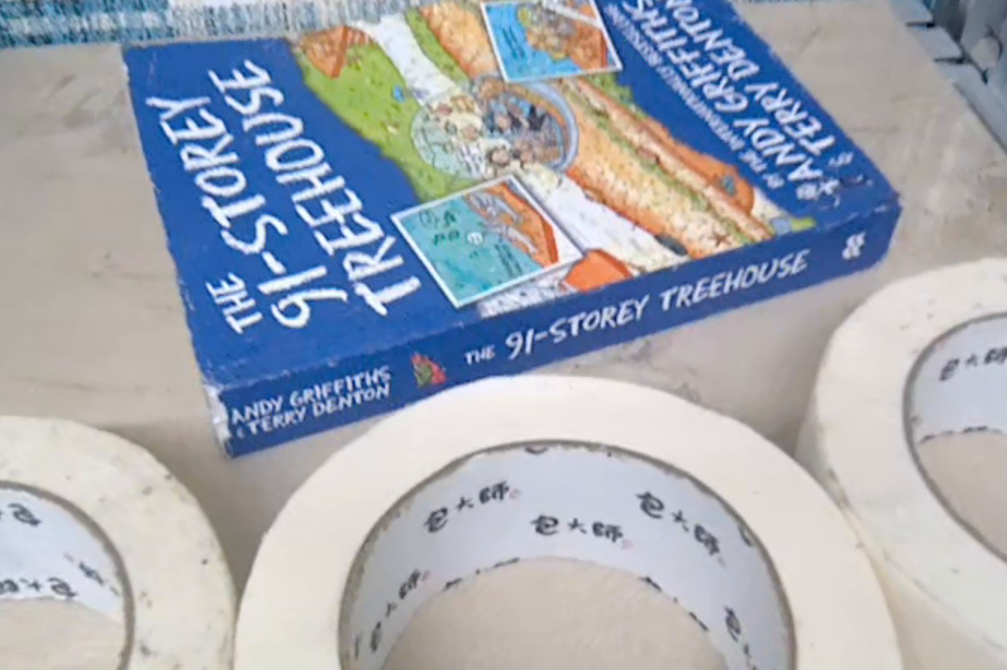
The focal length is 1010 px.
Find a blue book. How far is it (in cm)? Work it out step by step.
Position in the image: (471, 187)
Edge pixels: (171, 253), (808, 92)
Size in pixels = sqrt((808 - 171)^2 + (253 - 92)^2) = 657 px
Physical size: about 19.6 cm
Depth = focal length * physical size / size in pixels = 1010 * 19.6 / 657 = 30.1 cm
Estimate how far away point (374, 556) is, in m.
0.20
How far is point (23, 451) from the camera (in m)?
0.21
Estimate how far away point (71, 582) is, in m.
0.22
